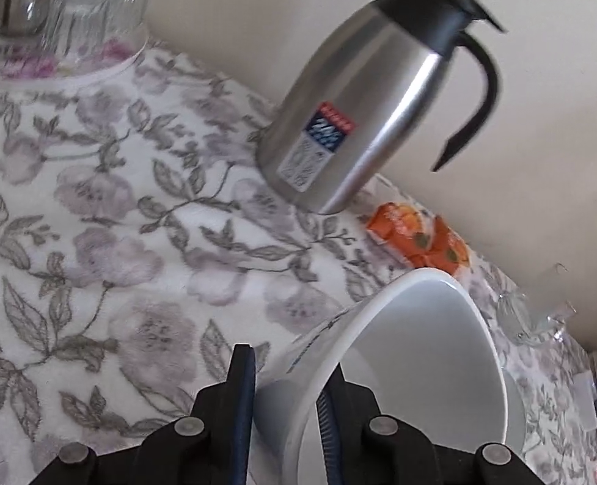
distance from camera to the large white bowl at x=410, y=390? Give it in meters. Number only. 0.166
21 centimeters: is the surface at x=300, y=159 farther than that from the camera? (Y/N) Y
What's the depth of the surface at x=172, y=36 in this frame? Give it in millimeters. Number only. 467
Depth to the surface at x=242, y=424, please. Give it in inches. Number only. 3.1
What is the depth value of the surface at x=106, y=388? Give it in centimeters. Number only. 21.0
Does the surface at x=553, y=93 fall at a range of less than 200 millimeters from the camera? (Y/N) N
